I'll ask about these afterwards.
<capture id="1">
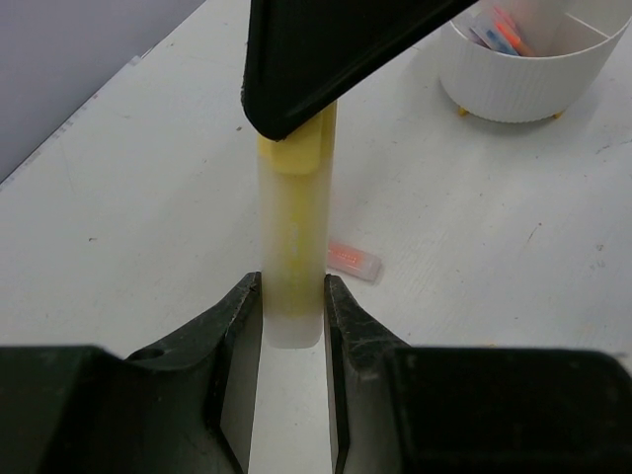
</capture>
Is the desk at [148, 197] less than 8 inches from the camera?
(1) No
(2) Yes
(1) No

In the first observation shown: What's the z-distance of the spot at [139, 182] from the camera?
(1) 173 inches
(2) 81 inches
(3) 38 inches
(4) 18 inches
(4) 18 inches

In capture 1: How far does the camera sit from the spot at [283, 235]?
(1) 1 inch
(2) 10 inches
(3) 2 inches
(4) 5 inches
(4) 5 inches

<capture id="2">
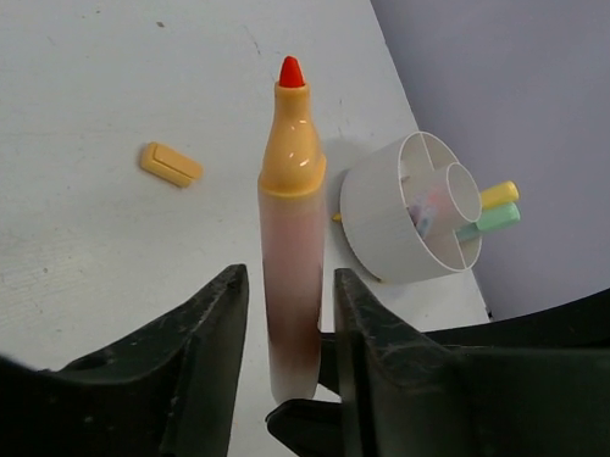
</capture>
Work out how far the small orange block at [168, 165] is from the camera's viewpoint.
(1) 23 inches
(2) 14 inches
(2) 14 inches

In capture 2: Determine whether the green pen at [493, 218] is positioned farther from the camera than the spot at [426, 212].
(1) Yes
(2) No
(1) Yes

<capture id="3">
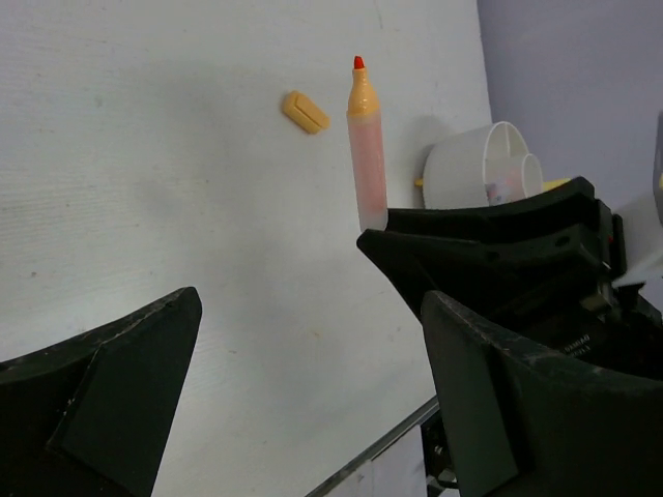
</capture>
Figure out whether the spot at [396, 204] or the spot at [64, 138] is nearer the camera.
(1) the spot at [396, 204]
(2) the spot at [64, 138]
(2) the spot at [64, 138]

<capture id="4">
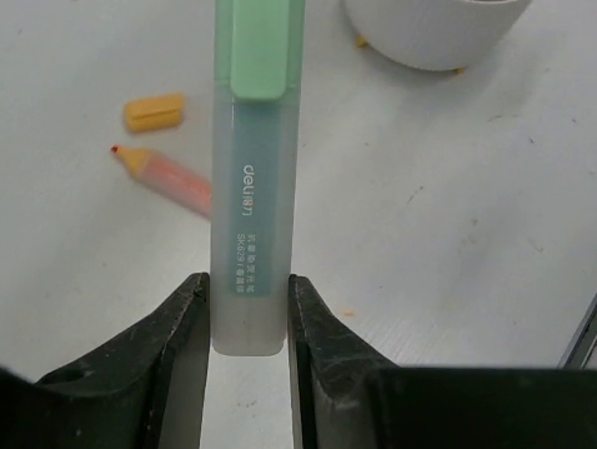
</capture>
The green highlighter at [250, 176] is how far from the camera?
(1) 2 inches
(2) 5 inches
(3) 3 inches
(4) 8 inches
(2) 5 inches

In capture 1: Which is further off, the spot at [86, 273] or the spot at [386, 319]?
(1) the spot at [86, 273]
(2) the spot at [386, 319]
(1) the spot at [86, 273]

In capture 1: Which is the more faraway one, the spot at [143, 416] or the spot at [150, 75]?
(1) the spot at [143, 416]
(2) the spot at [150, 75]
(2) the spot at [150, 75]

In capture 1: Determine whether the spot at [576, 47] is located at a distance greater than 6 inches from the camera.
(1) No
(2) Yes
(2) Yes

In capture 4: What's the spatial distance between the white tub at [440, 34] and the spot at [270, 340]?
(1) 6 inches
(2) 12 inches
(2) 12 inches

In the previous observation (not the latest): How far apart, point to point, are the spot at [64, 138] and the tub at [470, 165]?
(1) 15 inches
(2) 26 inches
(1) 15 inches

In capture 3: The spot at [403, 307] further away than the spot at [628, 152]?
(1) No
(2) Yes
(1) No

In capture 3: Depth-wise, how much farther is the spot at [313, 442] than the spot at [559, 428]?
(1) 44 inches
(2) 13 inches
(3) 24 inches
(2) 13 inches

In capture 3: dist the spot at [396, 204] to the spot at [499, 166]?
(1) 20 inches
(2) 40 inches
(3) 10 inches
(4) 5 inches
(4) 5 inches

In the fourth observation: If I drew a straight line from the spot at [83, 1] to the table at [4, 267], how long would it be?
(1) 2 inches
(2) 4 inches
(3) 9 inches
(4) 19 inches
(3) 9 inches

